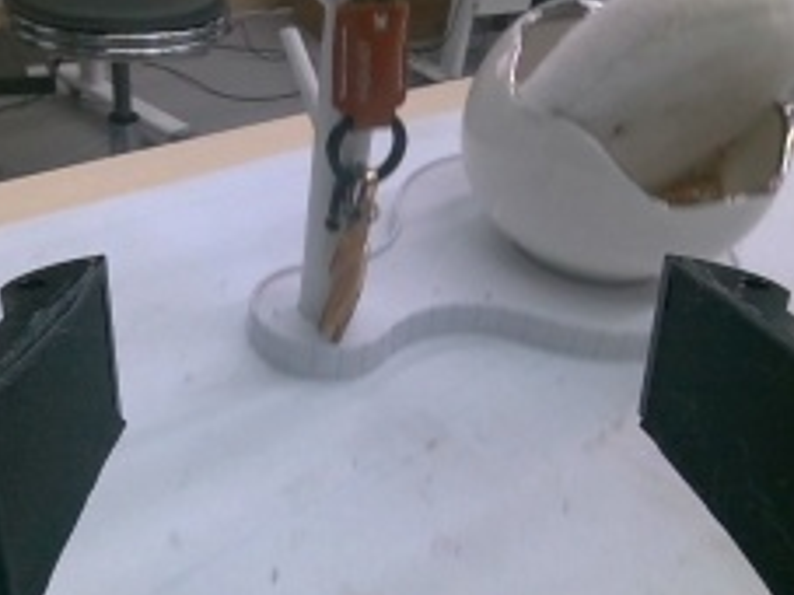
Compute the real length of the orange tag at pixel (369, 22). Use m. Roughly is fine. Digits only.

0.04

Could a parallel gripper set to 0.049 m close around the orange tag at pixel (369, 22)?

yes

